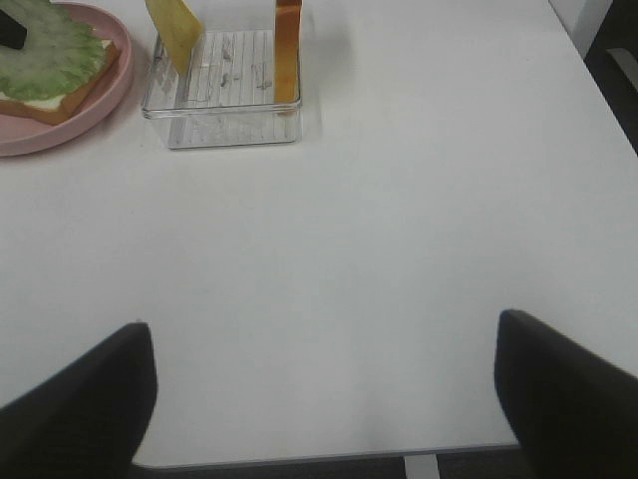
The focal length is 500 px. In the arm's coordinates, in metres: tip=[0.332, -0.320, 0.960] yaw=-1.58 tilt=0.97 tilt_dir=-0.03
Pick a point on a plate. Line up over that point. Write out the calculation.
Plate: pixel (23, 135)
Going straight down, the gripper lands: below the picture
Offset right in the picture ≈ -0.251 m
Offset up in the picture ≈ 0.281 m
Picture right, in the arm's axes = (cos(yaw), sin(yaw)) = (cos(-1.58), sin(-1.58)) = (-0.009, -1.000)
Picture up, in the arm's axes = (-sin(yaw), cos(yaw)) = (1.000, -0.009)
Move = offset right · picture right + offset up · picture up = -0.251 · (-0.009, -1.000) + 0.281 · (1.000, -0.009) = (0.283, 0.248) m
Target = tip + move = (0.332, -0.320) + (0.283, 0.248) = (0.615, -0.072) m
Distance to move = √(0.283² + 0.248²) = 0.376 m
Lined up already (within 0.02 m)? 0.376 ≥ 0.02, so no
